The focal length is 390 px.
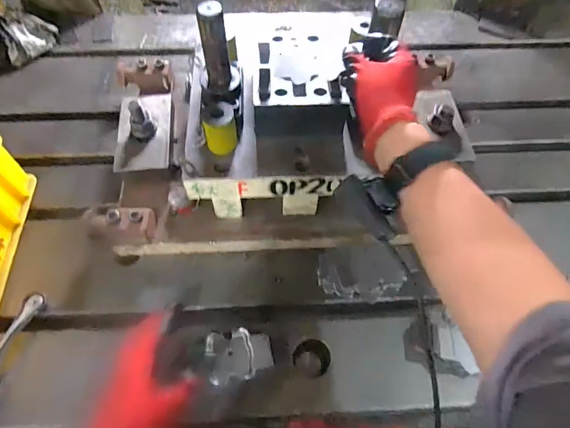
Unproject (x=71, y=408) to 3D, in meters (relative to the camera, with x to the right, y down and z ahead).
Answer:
(-0.295, 0.270, 0.539)

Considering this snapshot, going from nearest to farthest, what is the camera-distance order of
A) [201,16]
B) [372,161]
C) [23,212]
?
[372,161], [201,16], [23,212]

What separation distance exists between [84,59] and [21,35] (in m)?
0.139

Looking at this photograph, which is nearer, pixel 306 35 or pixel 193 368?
pixel 193 368

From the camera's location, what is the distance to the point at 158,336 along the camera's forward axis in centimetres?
42.7

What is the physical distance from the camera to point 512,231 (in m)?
0.300

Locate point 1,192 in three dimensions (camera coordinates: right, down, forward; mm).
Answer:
(-414, -31, 568)

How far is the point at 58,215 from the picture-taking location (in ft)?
2.065

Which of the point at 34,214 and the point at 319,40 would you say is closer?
the point at 319,40

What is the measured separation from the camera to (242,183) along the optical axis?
510 millimetres

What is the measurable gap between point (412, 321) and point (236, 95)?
393mm

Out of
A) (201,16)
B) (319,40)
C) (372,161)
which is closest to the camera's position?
(372,161)

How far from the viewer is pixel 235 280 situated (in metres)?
0.572

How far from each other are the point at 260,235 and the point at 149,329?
0.699 feet

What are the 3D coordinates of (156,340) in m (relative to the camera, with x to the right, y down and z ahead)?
(-0.140, 0.138, 0.423)

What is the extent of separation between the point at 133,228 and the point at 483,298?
1.435 feet

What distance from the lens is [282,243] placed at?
586mm

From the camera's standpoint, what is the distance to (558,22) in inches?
36.80

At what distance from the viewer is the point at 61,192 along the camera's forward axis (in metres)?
0.648

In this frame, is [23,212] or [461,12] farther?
[461,12]

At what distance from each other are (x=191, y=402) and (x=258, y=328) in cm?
12.3

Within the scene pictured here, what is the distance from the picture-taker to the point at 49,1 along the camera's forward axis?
0.895 meters
